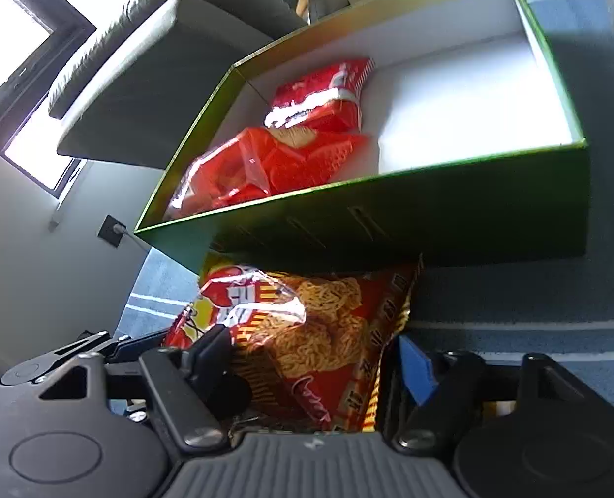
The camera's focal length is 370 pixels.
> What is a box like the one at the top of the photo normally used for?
Holding or storing items
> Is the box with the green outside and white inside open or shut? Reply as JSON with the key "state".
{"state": "open"}
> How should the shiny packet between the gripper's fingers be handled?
Grip gently to avoid crushing it
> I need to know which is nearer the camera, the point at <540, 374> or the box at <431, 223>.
the point at <540, 374>
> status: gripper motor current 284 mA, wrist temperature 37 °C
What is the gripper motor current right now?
The gripper motor current is 284 mA.
